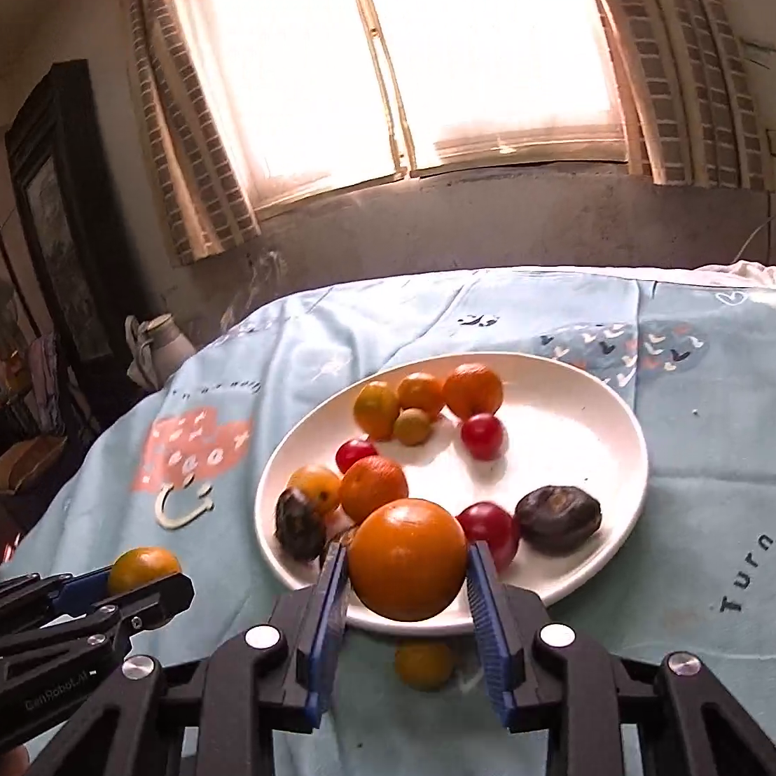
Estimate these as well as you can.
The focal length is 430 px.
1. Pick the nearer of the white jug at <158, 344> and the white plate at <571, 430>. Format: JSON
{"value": "white plate"}
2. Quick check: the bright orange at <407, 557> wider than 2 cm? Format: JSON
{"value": true}
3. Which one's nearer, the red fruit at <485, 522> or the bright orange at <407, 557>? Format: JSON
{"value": "bright orange"}
